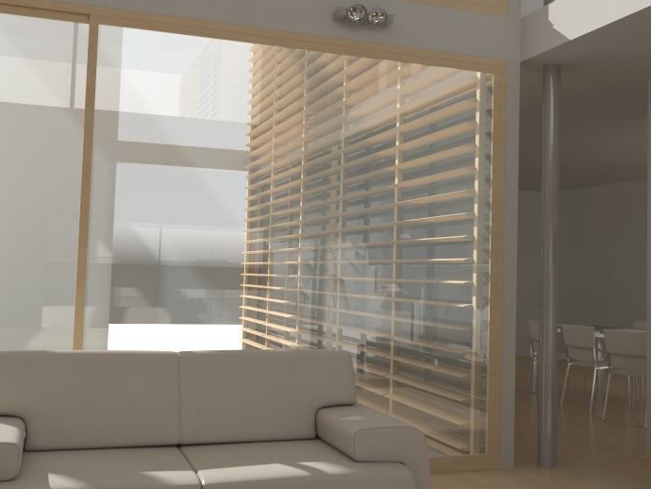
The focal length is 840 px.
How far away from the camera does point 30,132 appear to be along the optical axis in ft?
15.2

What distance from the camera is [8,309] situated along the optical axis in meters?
4.58

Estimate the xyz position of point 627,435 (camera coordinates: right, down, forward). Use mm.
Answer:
(2446, 1545, 6724)

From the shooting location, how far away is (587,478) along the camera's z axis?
5.25 metres

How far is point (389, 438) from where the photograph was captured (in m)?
3.68

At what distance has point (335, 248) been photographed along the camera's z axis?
16.9ft

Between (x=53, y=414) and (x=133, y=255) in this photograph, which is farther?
(x=133, y=255)

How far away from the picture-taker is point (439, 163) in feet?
17.6

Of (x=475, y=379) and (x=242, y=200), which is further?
(x=475, y=379)

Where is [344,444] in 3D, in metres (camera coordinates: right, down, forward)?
(0.09, 0.88, 3.72)

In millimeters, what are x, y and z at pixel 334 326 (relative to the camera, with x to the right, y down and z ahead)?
(56, 497, 5124)

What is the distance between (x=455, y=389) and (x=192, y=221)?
198 centimetres

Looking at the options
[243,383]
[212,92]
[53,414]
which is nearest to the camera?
[53,414]

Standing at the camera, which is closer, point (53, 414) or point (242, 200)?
point (53, 414)

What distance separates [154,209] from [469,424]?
2.41 metres

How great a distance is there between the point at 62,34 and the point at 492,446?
3630 millimetres

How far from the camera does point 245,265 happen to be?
16.3 ft

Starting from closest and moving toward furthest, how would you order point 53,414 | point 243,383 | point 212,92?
point 53,414
point 243,383
point 212,92

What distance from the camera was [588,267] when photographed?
1278 cm

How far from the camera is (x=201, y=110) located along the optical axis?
4.90m

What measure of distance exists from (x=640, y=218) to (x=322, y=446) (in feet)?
29.6

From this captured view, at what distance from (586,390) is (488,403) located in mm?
4501

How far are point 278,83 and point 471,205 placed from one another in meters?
1.48
